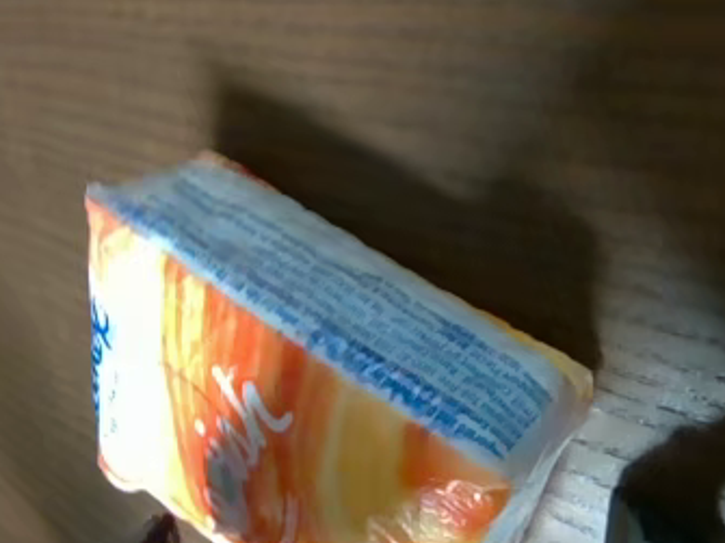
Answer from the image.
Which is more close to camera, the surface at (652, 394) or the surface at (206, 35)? the surface at (652, 394)
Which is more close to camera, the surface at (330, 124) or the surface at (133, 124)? the surface at (330, 124)
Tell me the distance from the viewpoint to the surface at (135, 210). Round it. 4 inches
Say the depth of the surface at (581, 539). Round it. 4 inches
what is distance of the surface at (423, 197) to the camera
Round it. 4 inches
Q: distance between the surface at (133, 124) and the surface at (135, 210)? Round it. 2 inches
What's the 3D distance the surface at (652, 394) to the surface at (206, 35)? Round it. 3 inches
